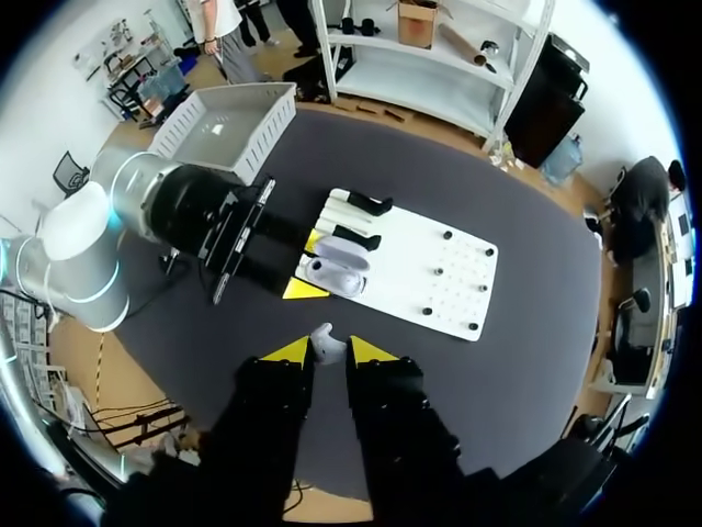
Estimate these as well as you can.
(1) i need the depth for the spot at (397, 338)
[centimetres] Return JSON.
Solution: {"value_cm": 30.7}
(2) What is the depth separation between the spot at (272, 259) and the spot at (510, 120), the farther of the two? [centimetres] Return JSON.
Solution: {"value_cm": 70.9}
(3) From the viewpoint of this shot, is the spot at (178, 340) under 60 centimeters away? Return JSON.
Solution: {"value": true}
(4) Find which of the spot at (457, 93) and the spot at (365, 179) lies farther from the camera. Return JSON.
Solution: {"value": "spot at (457, 93)"}
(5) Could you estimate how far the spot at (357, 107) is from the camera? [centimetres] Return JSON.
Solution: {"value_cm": 134.7}
